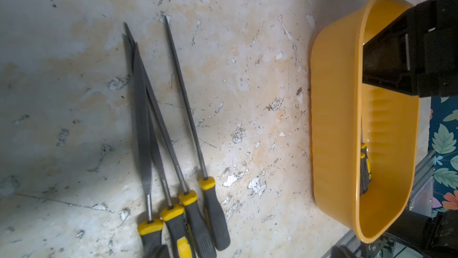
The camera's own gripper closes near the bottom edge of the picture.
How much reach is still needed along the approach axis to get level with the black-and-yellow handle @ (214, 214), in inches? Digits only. 2.4
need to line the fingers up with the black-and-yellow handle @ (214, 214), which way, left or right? left
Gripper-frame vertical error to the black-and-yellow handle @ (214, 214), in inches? down by 1.4
